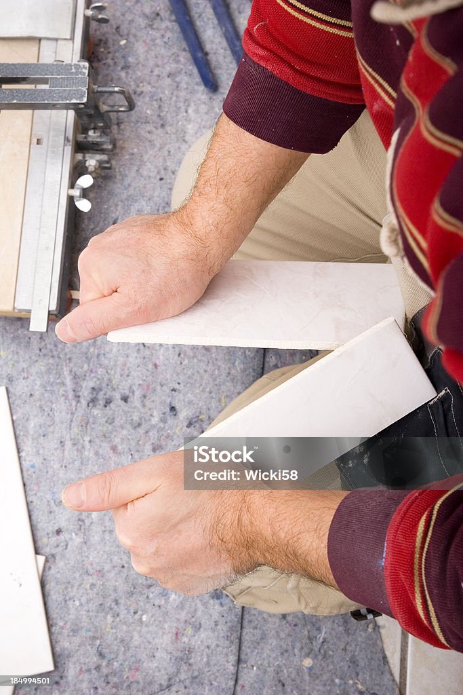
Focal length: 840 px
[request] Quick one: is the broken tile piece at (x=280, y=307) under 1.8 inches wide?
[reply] no
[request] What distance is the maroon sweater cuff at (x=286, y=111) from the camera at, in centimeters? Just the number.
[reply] 61.7
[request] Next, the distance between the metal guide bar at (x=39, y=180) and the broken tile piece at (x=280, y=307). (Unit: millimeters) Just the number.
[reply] 324
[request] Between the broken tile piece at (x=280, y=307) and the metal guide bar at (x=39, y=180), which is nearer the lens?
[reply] broken tile piece
